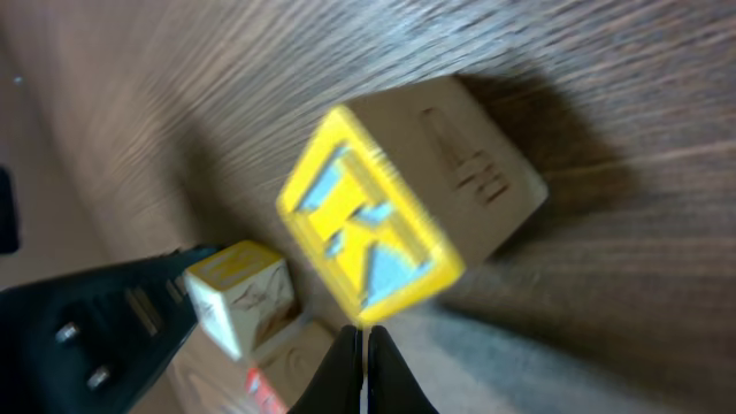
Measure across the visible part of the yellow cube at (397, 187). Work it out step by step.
Actual size ≈ 2.9 cm
Endpoints: (335, 106), (462, 271)
Size in pixels = √((462 − 335)² + (271 − 106)²) = 208 px
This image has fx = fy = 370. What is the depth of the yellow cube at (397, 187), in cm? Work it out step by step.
Depth = focal length × actual size / size in pixels = 370 × 2.9 / 208 = 5.2 cm
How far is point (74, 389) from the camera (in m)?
0.138
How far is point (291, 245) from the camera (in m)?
0.140
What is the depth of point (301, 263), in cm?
13.9
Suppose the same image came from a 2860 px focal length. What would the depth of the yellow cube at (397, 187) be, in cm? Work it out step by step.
Depth = focal length × actual size / size in pixels = 2860 × 2.9 / 208 = 39.9 cm
